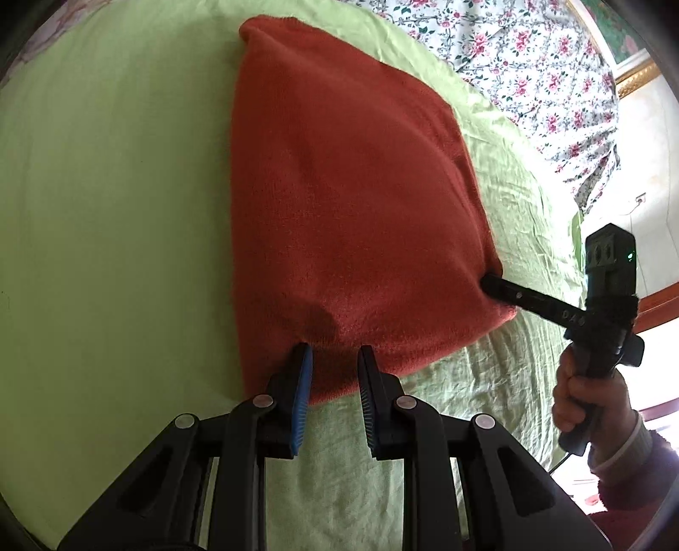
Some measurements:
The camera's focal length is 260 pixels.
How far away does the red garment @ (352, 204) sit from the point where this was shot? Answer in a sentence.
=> From the viewpoint of this photo, the red garment @ (352, 204) is 13.8 cm away.
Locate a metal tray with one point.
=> I can't answer that: there isn't a metal tray in the photo.
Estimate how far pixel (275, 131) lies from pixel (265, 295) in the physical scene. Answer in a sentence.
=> The distance from pixel (265, 295) to pixel (275, 131) is 8.8 cm.
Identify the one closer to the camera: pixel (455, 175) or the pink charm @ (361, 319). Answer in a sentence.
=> There isn't a pink charm in this view.
